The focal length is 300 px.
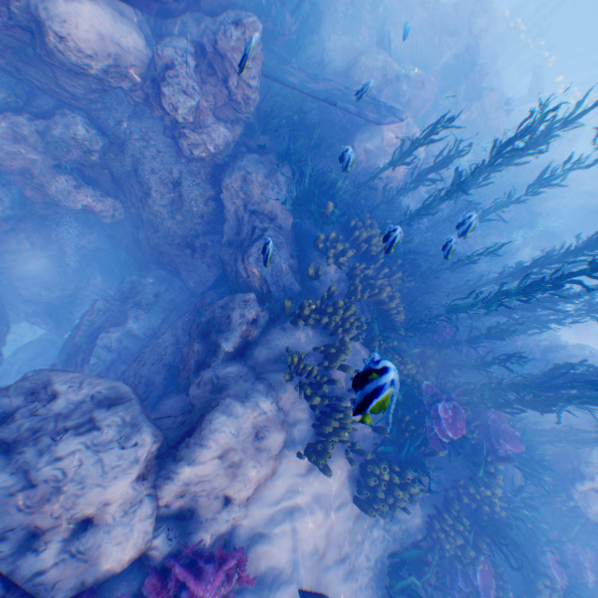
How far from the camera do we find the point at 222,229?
9.66 metres

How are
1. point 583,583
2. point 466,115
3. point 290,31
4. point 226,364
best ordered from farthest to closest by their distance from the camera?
1. point 466,115
2. point 290,31
3. point 583,583
4. point 226,364

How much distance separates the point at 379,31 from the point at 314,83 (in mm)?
7887

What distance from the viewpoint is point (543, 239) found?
2128 centimetres

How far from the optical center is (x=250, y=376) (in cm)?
669

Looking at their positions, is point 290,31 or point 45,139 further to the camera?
point 290,31

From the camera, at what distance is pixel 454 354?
35.4ft

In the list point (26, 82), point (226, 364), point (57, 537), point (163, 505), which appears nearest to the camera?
point (57, 537)

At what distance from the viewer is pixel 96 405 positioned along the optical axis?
5.34m

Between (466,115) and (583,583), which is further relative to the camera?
(466,115)

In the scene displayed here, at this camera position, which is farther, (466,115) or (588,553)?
(466,115)

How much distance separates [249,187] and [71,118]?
4.89 metres

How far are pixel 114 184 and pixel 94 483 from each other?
9.20m

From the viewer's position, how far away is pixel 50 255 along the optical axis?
12.4 meters

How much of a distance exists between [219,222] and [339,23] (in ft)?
48.2

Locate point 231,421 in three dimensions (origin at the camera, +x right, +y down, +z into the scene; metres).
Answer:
(-1.26, 2.29, 5.57)

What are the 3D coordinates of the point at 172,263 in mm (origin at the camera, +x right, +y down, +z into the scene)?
(-4549, -1259, 10742)

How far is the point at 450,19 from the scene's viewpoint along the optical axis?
60.5ft

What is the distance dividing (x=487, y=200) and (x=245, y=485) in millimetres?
18731

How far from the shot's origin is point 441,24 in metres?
18.0

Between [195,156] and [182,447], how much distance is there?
7.36 meters

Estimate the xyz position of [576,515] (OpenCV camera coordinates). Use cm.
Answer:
(995, 777, 1074)

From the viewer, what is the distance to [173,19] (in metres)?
7.93
